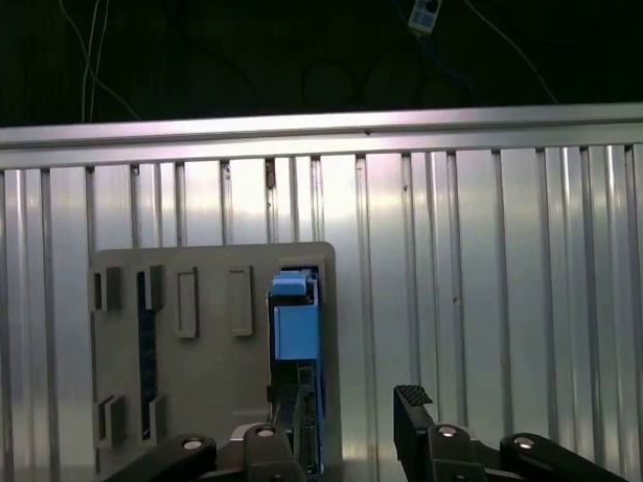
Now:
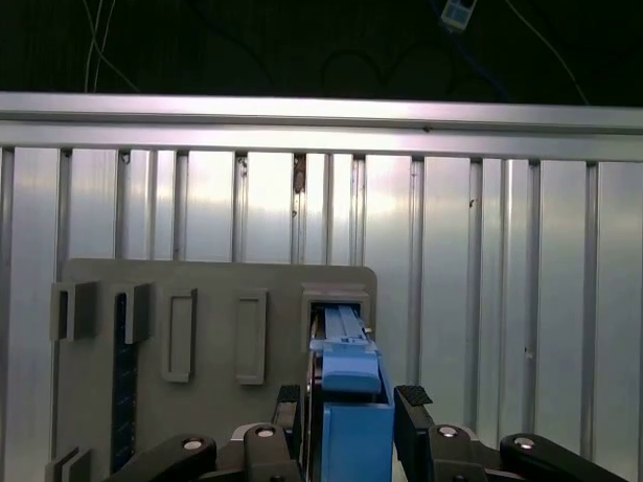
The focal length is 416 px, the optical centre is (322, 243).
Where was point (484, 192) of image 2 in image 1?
[414, 179]
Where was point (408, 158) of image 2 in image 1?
[353, 156]
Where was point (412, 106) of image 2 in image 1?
[353, 116]
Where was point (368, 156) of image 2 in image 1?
[322, 157]
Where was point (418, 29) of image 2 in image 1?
[388, 35]
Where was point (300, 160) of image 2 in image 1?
[270, 163]
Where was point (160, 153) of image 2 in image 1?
[162, 165]
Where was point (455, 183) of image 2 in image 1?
[391, 173]
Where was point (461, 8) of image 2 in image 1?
[427, 14]
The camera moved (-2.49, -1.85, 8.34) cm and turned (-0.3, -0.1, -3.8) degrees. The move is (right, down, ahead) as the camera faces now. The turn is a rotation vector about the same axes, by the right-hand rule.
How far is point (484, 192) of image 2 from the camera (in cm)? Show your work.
Same point in image 1: (414, 179)
Lens distortion: small
Corrected for the turn = (414, 179) rotated by (0.3, 0.1, 3.8) degrees = (419, 183)
Disparity in x = 419 - 484 = -65 px
Pixels from centre = 419 - 322 = 97 px
Depth = (focal length * move right - pixels from centre * move ahead) / disparity = (416 * (-2.49) - 97 * 8.34) / (-65) = (-1035.84 - 808.98) / (-65) = -1844.82 / (-65) = 28.4 cm
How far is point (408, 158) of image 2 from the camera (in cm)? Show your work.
Same point in image 1: (353, 156)
Lens distortion: small
Corrected for the turn = (353, 156) rotated by (0.3, 0.1, 3.8) degrees = (360, 156)
Disparity in x = 360 - 408 = -48 px
Pixels from centre = 360 - 322 = 38 px
Depth = (focal length * move right - pixels from centre * move ahead) / disparity = (416 * (-2.49) - 38 * 8.34) / (-48) = (-1035.84 - 316.92) / (-48) = -1352.76 / (-48) = 28.2 cm
